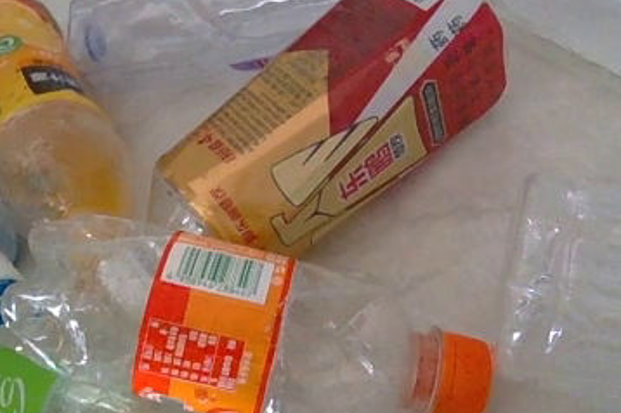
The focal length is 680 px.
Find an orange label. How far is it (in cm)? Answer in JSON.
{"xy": [209, 339], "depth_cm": 20.6}
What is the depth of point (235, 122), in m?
0.258
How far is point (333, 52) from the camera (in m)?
0.260
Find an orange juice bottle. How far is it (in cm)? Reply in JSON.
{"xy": [54, 153], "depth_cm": 30.1}
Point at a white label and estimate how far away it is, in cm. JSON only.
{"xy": [205, 269], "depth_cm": 21.3}
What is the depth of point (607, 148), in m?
0.275
